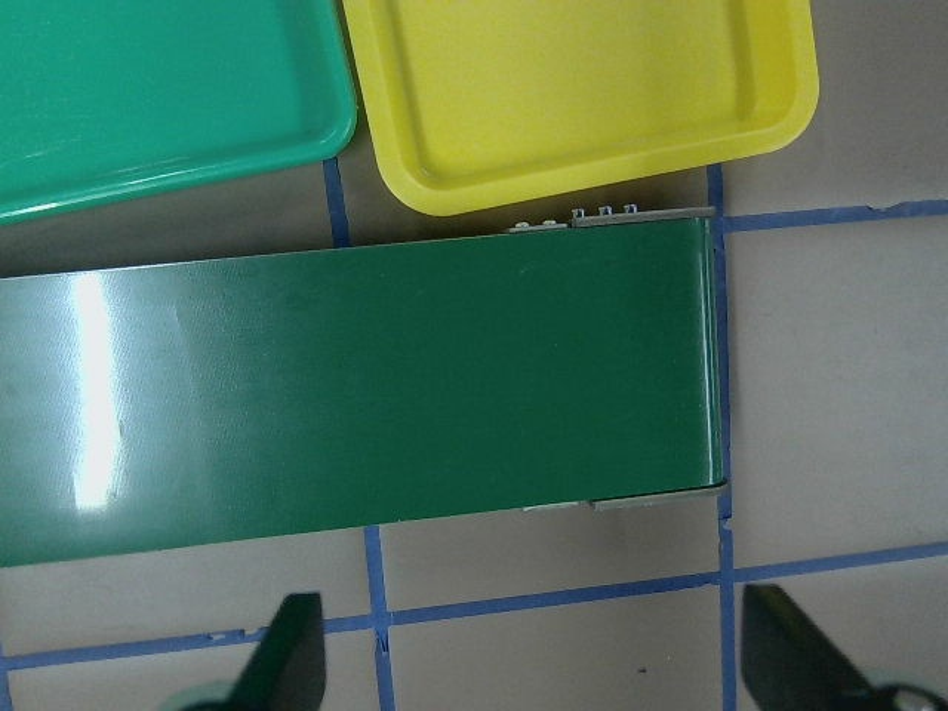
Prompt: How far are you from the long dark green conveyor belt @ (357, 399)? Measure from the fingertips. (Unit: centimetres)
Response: About 22.1 cm

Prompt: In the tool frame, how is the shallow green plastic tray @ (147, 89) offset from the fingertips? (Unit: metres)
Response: Left: 0.203 m, up: 0.184 m and forward: 0.257 m

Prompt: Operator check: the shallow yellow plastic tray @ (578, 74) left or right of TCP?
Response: Right

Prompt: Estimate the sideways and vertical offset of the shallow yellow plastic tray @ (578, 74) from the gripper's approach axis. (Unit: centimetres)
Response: Right: 4.9 cm and up: 19.8 cm

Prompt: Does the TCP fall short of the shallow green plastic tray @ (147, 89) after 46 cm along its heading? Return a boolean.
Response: False

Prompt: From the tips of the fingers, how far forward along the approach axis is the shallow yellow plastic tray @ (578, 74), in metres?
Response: About 0.280 m

